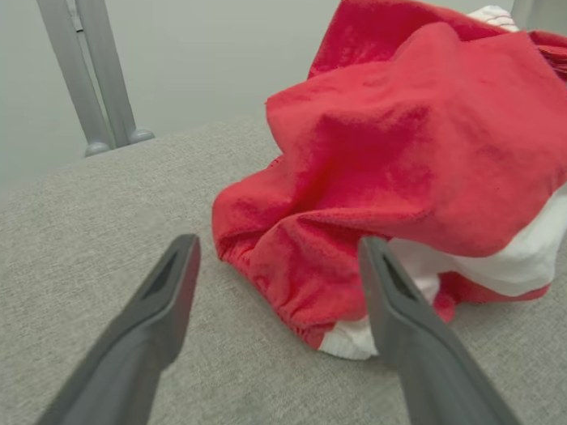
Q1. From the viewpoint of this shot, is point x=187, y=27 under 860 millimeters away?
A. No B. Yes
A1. B. Yes

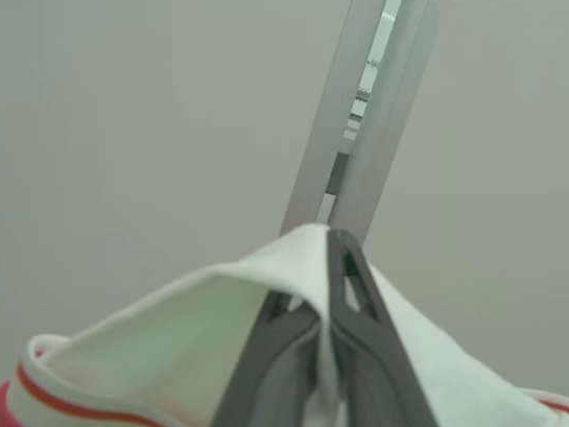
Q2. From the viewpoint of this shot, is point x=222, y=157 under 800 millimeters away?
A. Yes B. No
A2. A. Yes

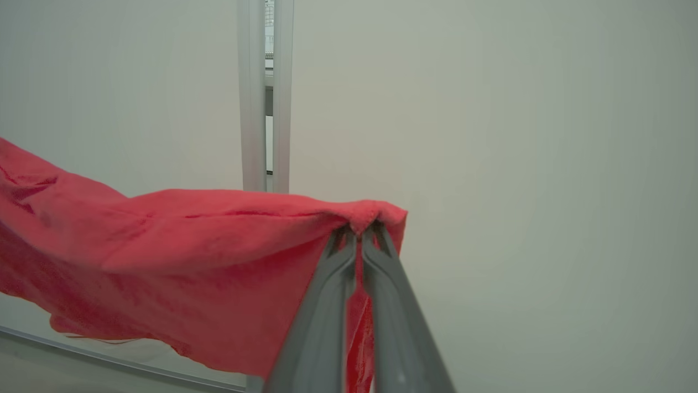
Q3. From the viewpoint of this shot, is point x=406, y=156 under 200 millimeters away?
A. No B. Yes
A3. A. No

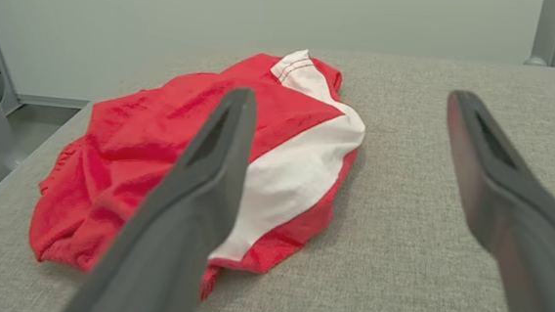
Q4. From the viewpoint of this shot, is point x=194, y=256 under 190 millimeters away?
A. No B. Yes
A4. B. Yes

